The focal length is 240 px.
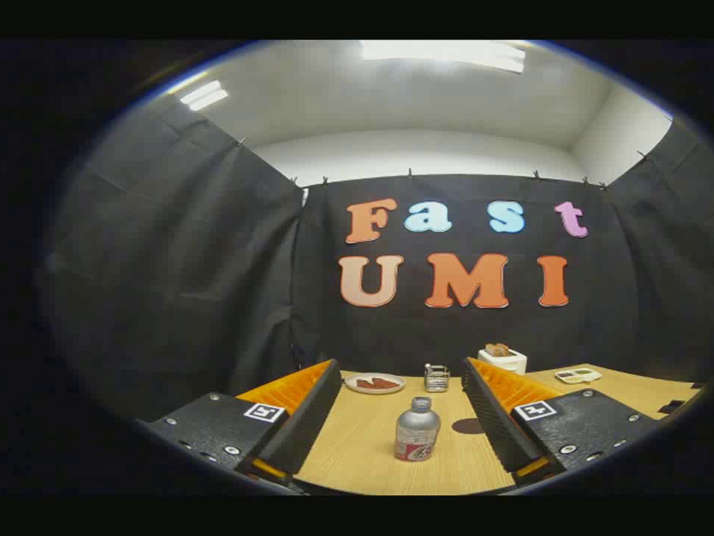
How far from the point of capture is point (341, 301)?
1165 millimetres

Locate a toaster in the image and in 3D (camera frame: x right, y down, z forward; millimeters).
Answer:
(503, 361), at (425, 318, 573)

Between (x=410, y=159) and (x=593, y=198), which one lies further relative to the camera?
(x=410, y=159)

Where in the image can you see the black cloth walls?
(172,284)

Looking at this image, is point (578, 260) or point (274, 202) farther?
point (274, 202)

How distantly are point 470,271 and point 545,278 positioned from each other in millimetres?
355

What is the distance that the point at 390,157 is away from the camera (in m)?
1.482

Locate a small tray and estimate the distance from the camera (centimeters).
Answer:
[579, 375], 53.8 centimeters

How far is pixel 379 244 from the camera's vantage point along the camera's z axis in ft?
3.786

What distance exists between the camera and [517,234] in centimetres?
91.9

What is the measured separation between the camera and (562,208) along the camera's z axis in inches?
33.18

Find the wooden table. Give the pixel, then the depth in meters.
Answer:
(358,454), 0.316 meters

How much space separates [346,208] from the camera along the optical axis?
4.173 ft

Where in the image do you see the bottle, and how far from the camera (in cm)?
(417, 431), 27.3 cm

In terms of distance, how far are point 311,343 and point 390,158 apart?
1378mm

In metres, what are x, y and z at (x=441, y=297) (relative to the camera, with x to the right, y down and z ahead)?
(0.359, 0.144, 0.990)

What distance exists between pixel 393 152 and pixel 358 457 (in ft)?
5.817

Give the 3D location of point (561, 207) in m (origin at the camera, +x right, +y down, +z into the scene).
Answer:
(0.983, -0.366, 0.845)

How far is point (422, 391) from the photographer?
66.8 centimetres

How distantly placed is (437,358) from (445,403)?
1.232 feet

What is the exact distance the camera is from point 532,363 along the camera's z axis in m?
0.752
